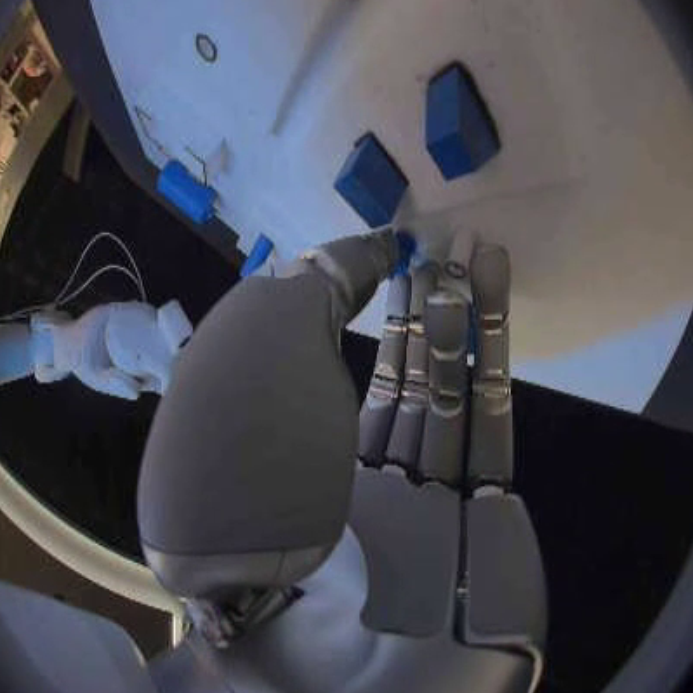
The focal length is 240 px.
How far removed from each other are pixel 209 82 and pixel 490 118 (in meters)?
0.12

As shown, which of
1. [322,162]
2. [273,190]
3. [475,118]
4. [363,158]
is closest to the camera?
[475,118]

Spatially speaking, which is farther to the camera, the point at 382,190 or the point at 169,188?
the point at 169,188

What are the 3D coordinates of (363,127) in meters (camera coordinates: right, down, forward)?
(0.007, -0.058, 0.064)

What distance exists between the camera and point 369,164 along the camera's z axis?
0.07 metres

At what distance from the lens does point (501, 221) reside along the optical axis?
69 millimetres

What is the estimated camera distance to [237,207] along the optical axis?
18.9 centimetres

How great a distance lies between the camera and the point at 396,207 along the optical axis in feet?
0.24

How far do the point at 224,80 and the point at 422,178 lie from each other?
0.295ft

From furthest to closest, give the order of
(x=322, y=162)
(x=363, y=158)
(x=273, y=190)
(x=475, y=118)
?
(x=273, y=190), (x=322, y=162), (x=363, y=158), (x=475, y=118)

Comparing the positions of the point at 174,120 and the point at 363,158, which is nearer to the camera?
the point at 363,158

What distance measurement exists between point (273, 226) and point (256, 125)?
0.10m

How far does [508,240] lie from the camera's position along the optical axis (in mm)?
74

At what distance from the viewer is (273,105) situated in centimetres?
6.9

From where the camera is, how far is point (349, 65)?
0.05 meters

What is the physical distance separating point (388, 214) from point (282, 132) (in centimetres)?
6.3

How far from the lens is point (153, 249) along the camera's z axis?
0.42 metres

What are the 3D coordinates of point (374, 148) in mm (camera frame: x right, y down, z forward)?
(10, -52, 65)

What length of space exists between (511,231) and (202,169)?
0.17 m

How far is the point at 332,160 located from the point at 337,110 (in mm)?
23

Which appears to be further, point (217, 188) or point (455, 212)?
point (217, 188)

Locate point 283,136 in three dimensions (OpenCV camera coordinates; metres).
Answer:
(-0.028, -0.077, 0.087)

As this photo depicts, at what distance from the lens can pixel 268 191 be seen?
0.450 ft
